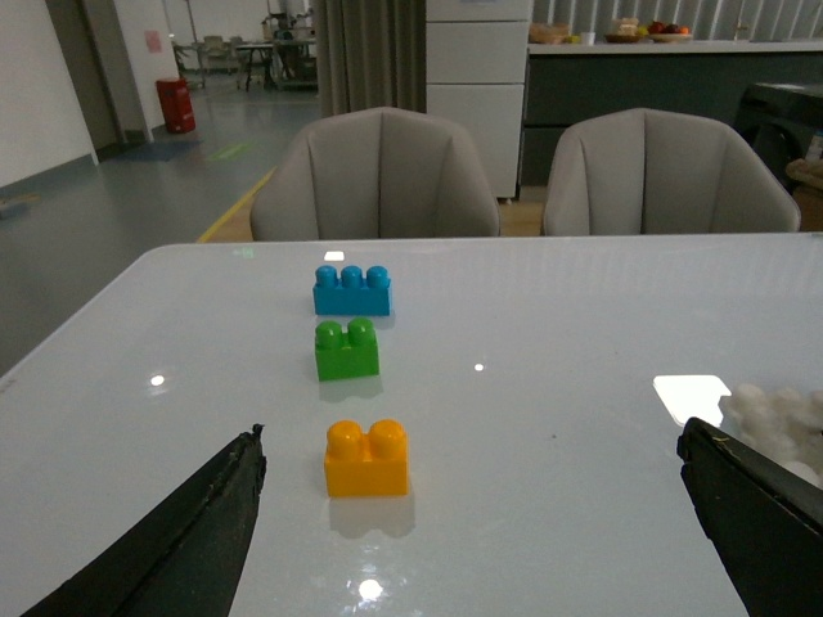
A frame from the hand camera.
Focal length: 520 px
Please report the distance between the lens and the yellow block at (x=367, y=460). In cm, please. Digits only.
38.2
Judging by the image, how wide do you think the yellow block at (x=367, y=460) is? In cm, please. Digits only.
6.3
